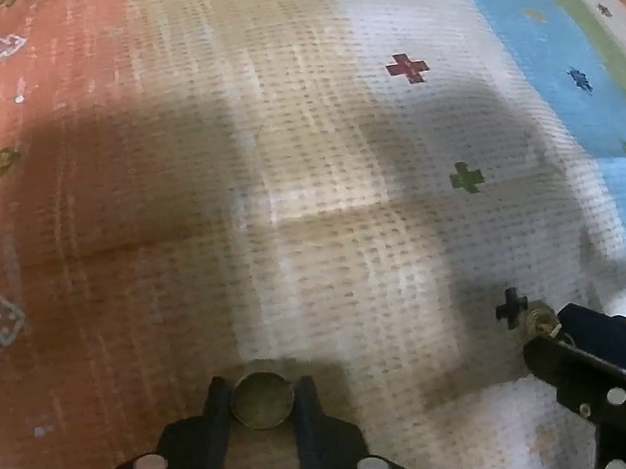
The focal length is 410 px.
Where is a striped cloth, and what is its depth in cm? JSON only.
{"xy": [187, 121], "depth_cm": 13.8}
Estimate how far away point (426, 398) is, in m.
0.122
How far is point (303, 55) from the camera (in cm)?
14.9
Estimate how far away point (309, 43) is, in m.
0.151
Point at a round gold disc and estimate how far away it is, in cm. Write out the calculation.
Position in the image: (262, 401)
Endpoints: (260, 430), (264, 371)
Size in the image = √((264 - 260)² + (430 - 371)²) = 59 px
Physical size ≈ 1.8 cm
Depth = focal length × physical size / size in the image = 410 × 1.8 / 59 = 12.5 cm
